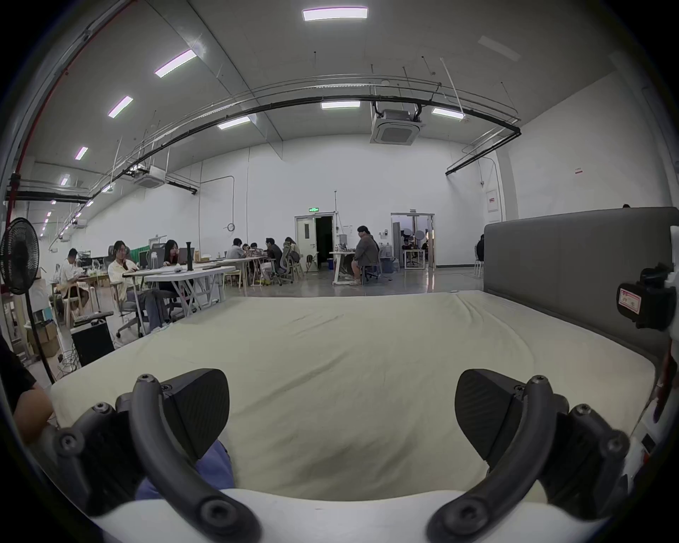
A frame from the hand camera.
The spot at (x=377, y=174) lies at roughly 6821 millimetres from the camera.
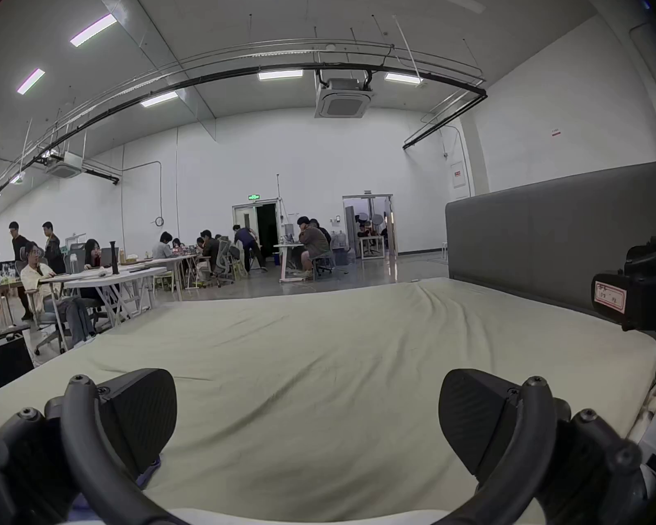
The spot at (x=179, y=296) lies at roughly 2535 millimetres from the camera.
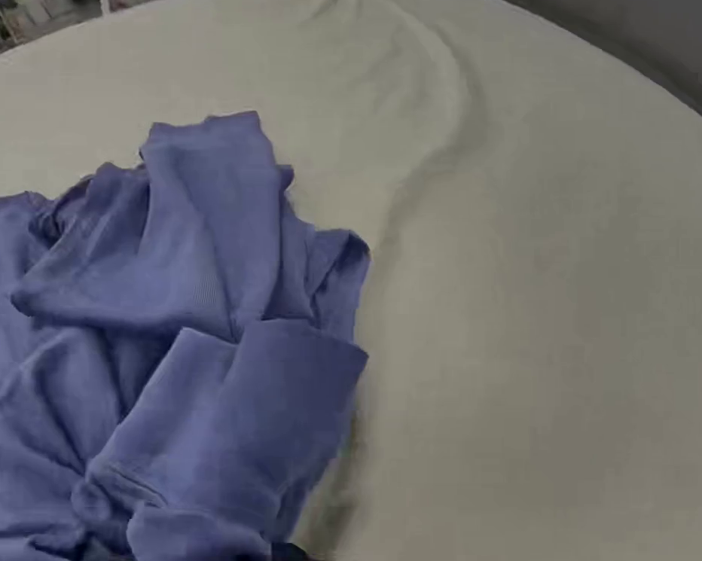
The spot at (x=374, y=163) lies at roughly 289 millimetres from the camera.
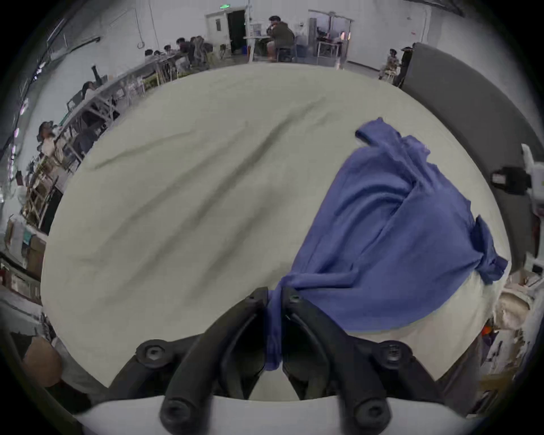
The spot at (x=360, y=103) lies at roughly 404 millimetres from the camera.
